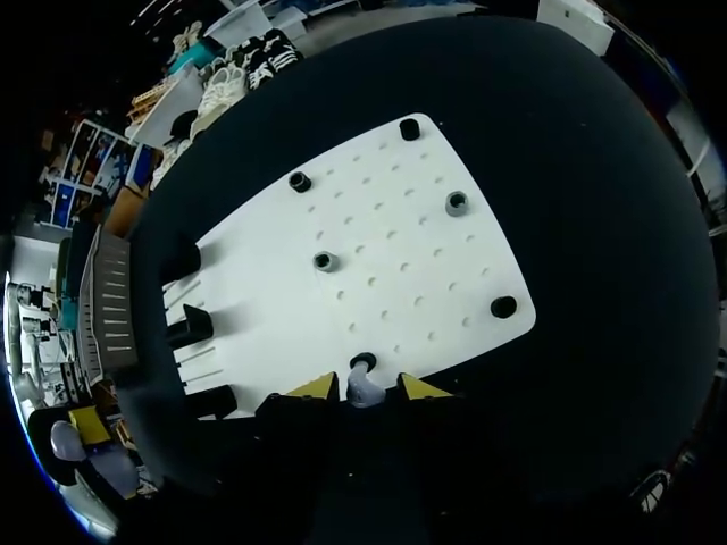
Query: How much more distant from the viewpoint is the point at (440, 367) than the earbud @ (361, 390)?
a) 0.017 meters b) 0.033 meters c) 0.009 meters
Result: b)
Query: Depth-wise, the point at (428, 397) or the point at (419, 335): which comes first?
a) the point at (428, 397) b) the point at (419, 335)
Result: a)
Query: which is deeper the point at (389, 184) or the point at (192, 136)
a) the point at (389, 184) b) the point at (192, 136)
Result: b)
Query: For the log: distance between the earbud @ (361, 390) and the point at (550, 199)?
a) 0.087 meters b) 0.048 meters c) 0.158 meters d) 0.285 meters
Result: c)
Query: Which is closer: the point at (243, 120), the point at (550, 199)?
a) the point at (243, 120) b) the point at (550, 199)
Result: b)
